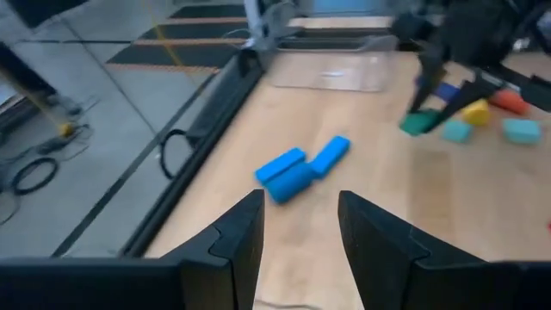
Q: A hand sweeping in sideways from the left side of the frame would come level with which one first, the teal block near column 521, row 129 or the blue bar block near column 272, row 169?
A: the blue bar block
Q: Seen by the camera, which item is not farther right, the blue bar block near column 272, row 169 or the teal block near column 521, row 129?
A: the blue bar block
